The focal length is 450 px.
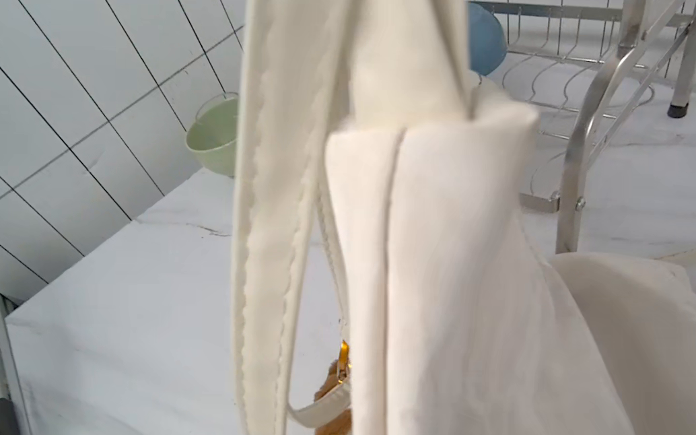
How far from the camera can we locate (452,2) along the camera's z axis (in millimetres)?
69

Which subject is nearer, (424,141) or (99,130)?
(424,141)

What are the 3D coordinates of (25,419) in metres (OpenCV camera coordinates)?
(-0.328, 0.192, 0.444)

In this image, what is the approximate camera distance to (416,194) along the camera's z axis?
7.1cm

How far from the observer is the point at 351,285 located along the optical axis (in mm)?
79

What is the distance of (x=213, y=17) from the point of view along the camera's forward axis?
26.63 inches

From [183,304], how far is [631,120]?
0.501 metres

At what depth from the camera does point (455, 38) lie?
71 mm

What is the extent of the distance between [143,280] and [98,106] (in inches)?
9.26

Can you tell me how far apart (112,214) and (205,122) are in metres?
0.199

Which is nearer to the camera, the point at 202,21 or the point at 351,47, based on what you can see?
the point at 351,47

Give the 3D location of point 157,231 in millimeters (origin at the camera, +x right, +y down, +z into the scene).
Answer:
(-250, 19, 600)

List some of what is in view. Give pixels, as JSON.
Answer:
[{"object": "bag", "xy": [463, 364]}]

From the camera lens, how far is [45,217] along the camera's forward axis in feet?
2.052

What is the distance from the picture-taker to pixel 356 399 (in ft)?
0.262

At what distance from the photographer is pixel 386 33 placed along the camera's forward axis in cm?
7.0

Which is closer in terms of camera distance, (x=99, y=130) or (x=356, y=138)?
(x=356, y=138)
